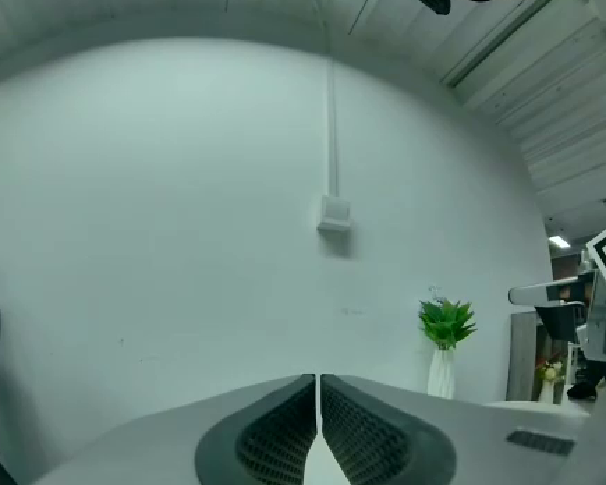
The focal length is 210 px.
The camera's distance to pixel (339, 209) comes out to 56.7 cm.
The camera's distance to pixel (244, 103) comes out to 65.3 cm.
The camera's distance to pixel (160, 354) comes out to 40.3 cm.
The camera's distance to pixel (208, 310) comes out to 46.2 cm.
The camera's distance to pixel (311, 112) comes out to 70.5 cm.
